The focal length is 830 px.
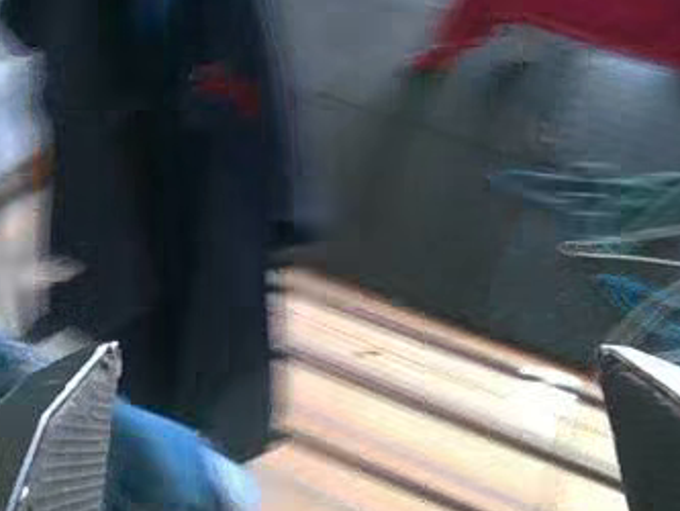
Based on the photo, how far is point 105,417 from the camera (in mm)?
104

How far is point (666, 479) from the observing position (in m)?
0.09

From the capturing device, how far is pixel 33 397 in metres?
0.09

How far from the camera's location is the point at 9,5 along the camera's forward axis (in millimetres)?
572
